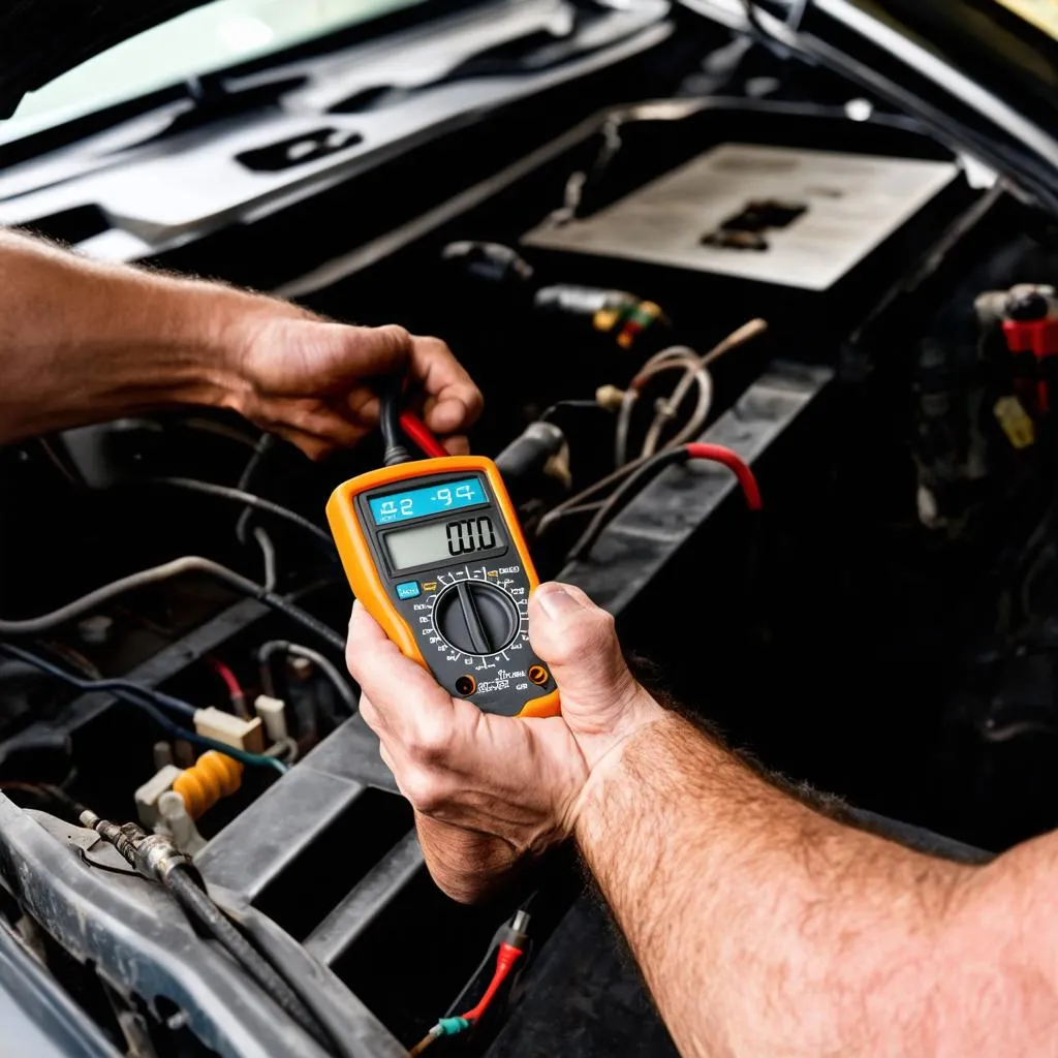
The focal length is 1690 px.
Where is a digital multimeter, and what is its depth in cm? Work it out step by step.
Pixel: (447, 577)
Edge pixels: (382, 469), (530, 714)
Apparent span = sqrt((530 - 382)^2 + (714 - 469)^2) = 286 px
Physical span: about 12.7 cm
Depth = focal length * physical span / apparent span = 1690 * 12.7 / 286 = 75.0 cm
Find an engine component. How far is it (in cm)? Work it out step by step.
Pixel: (759, 213)
Edge pixels: (525, 238), (957, 175)
Apparent span = sqrt((957 - 525)^2 + (238 - 175)^2) = 437 px
Physical span: about 30.6 cm
Depth = focal length * physical span / apparent span = 1690 * 30.6 / 437 = 118.3 cm
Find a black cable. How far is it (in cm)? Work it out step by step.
Pixel: (244, 500)
Edge pixels: (144, 479), (333, 540)
Apparent span = sqrt((333 - 144)^2 + (540 - 479)^2) = 199 px
Physical span: about 10.4 cm
Depth = focal length * physical span / apparent span = 1690 * 10.4 / 199 = 88.3 cm
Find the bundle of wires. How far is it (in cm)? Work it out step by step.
Pixel: (657, 425)
Edge pixels: (540, 534), (756, 318)
Apparent span = sqrt((756 - 540)^2 + (534 - 318)^2) = 305 px
Physical span: about 18.5 cm
Depth = focal length * physical span / apparent span = 1690 * 18.5 / 305 = 102.5 cm
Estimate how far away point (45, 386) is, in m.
0.87
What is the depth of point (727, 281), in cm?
108.6
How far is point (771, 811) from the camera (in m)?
0.68
